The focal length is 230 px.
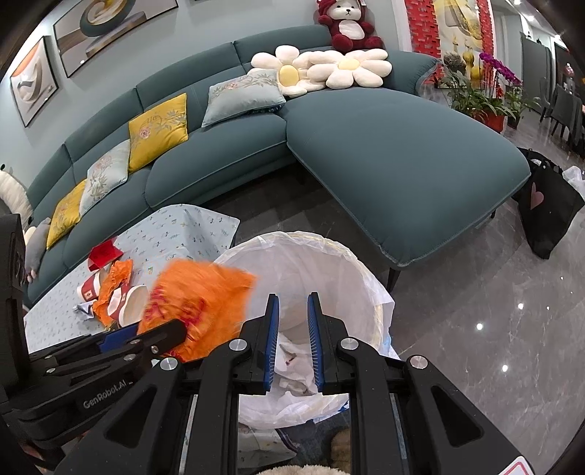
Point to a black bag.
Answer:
[548,208]

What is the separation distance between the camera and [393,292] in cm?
69.7

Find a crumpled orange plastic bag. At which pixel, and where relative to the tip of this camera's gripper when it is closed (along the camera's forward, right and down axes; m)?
(204, 292), offset (0.026, -0.067, -0.002)

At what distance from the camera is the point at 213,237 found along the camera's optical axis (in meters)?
0.56

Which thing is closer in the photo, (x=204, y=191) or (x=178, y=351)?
(x=178, y=351)

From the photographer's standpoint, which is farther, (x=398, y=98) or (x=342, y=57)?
(x=342, y=57)

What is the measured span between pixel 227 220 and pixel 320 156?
0.33 m

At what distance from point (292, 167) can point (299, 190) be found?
0.22 m

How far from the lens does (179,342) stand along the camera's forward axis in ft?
0.43

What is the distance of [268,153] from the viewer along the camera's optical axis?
916mm

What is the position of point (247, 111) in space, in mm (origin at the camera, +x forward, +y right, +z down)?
(954, -228, -653)

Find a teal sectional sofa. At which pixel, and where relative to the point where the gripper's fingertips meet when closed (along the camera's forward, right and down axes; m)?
(384, 154), offset (0.388, 0.230, -0.271)

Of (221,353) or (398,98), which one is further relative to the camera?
(398,98)

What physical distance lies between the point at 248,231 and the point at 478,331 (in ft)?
3.38

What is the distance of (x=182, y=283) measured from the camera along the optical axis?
0.510ft

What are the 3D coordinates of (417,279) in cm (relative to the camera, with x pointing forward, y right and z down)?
(70.1, 42.9, 11.8)

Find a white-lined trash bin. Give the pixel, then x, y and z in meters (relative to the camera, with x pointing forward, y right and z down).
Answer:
(368, 277), at (0.247, 0.085, 0.036)

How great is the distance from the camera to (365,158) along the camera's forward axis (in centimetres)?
52.4

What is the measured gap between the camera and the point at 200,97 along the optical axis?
1070 mm

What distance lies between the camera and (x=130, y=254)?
1.426ft

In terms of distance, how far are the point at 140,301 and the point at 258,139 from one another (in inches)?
31.00
